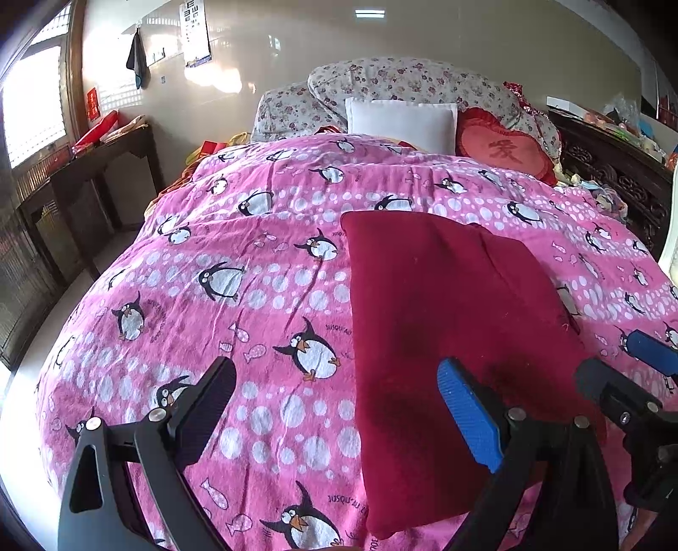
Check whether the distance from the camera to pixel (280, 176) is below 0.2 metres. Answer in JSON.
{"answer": false}

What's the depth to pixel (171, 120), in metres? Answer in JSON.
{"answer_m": 1.162}

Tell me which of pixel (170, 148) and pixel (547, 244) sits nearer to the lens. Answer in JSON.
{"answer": "pixel (547, 244)"}

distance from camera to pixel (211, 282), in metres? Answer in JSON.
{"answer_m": 0.254}

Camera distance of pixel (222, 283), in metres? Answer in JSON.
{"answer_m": 0.256}

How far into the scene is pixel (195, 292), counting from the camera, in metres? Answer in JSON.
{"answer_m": 0.243}

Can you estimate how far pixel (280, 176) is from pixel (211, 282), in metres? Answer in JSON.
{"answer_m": 0.189}

